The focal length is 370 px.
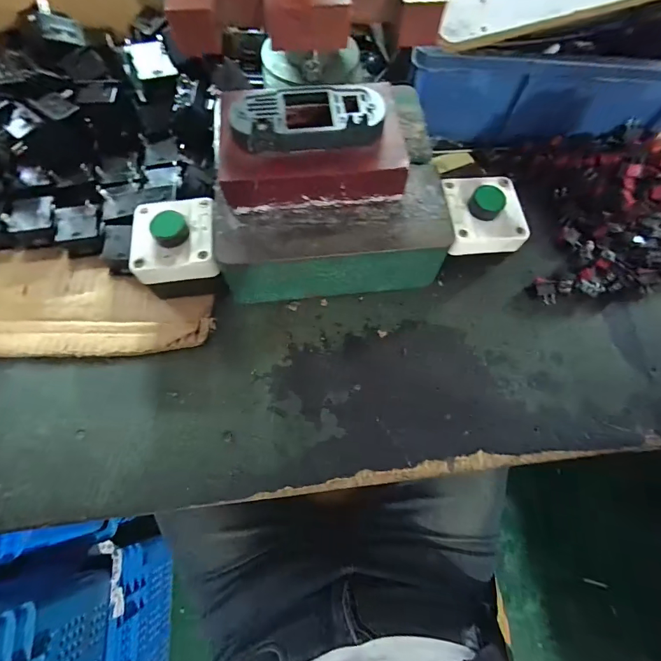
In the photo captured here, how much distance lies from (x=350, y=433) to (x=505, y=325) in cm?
17.5

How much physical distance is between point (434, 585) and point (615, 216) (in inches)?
16.50

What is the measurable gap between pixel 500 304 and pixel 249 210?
0.24m

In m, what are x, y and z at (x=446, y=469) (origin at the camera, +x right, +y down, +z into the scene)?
(0.092, 0.110, 0.296)

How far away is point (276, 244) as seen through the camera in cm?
29.1

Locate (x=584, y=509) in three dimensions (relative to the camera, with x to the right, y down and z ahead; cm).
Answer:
(63.0, 44.5, 92.1)

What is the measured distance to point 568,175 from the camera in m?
0.38

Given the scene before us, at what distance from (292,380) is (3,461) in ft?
0.75

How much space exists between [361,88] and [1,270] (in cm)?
35.5

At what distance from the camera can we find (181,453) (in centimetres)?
29.4

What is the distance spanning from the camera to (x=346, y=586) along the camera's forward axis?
379 millimetres

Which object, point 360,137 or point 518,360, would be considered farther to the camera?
point 518,360

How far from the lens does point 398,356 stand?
1.089 ft

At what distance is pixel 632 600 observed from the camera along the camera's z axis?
2.684 ft

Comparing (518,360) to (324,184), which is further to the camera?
(518,360)

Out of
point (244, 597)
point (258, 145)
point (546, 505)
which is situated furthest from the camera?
point (546, 505)

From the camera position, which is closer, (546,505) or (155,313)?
(155,313)

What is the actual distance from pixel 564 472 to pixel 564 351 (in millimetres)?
830

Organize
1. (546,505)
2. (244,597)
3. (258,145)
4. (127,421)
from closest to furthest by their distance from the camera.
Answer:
(258,145) → (127,421) → (244,597) → (546,505)

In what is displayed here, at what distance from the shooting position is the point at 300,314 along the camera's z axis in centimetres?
34.4

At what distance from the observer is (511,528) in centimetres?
92.4

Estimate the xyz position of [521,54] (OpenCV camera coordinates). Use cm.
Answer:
(16.9, -24.4, 32.8)

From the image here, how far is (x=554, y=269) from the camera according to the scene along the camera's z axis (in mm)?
360
